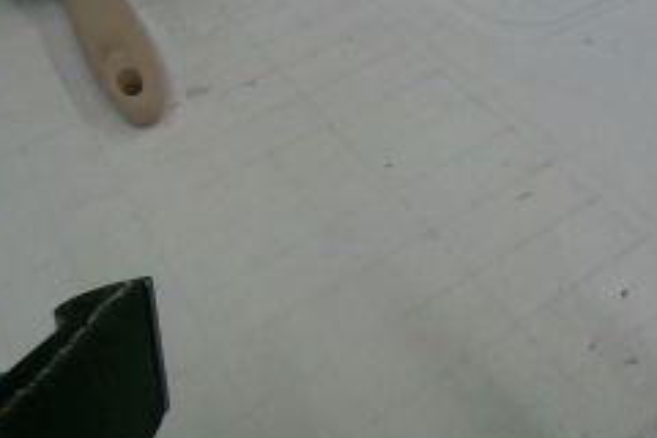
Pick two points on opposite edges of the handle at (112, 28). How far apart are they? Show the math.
Actual span ≈ 2.2 cm
Endpoints: (81, 45), (134, 18)
Apparent span = √((134 - 81)² + (45 - 18)²) = 59 px
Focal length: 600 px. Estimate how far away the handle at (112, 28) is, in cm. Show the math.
Distance from the camera = focal length · actual span / apparent span = 600 · 2.2 / 59 = 22.4 cm
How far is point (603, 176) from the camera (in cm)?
18.4
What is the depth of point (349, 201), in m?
0.186
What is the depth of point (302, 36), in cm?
23.7
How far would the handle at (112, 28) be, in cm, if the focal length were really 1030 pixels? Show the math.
Distance from the camera = focal length · actual span / apparent span = 1030 · 2.2 / 59 = 38.4 cm
